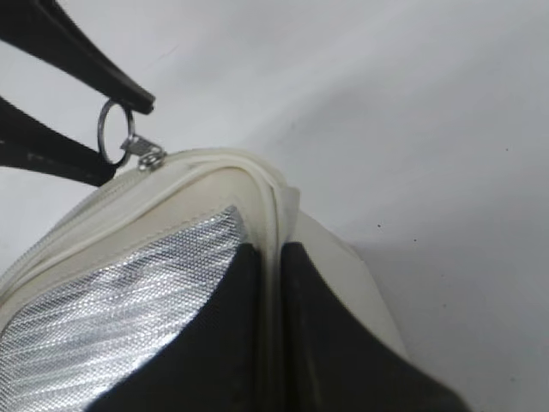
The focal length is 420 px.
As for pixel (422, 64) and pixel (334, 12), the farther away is pixel (334, 12).
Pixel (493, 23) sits 23.4 cm from the camera.
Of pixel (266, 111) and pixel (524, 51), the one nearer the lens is pixel (524, 51).
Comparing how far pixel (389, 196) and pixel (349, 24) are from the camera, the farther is pixel (349, 24).
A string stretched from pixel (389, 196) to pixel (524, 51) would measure 10.2 cm.
